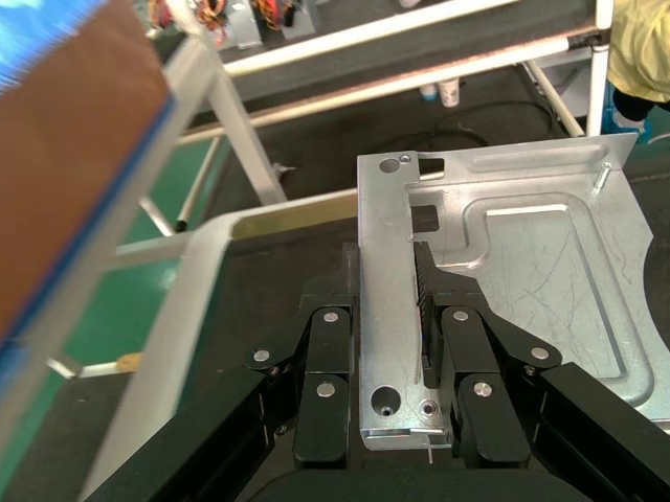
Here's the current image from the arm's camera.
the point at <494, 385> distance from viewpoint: 0.092 meters
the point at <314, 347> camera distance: 0.108 meters
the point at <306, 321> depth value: 0.122 meters
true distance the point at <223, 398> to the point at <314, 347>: 0.024 meters
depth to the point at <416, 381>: 0.134 meters
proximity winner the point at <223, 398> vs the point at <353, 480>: the point at <353, 480>
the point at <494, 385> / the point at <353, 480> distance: 0.038 meters
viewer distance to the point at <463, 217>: 0.206 meters
